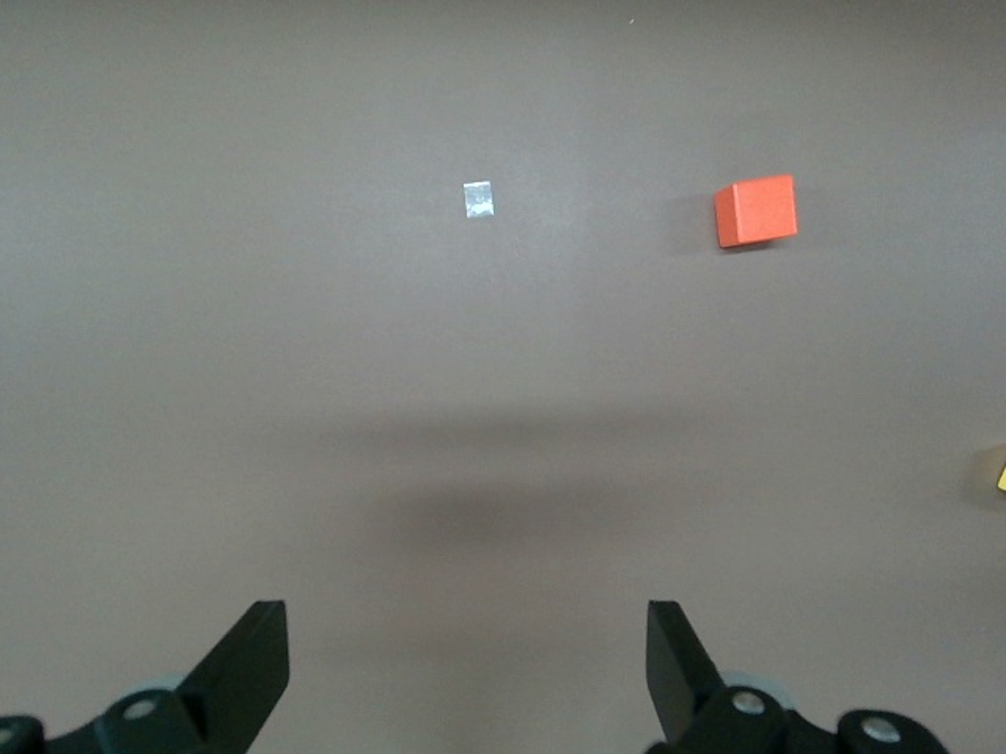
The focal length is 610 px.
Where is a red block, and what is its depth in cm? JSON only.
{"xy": [756, 211], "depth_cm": 50.1}
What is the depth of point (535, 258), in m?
0.546
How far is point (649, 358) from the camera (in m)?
0.558
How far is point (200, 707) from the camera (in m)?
0.112
